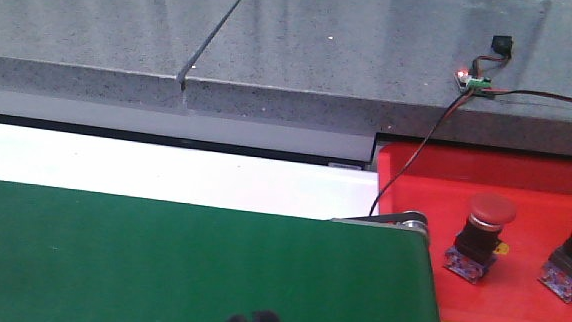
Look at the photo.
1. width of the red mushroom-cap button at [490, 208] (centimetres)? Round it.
That'd be about 4 cm.
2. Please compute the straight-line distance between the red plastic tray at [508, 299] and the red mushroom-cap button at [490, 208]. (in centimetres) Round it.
I get 9 cm.
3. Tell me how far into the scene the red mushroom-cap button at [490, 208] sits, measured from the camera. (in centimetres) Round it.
Estimated at 41 cm.
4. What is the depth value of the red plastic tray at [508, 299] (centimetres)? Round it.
Close to 43 cm.
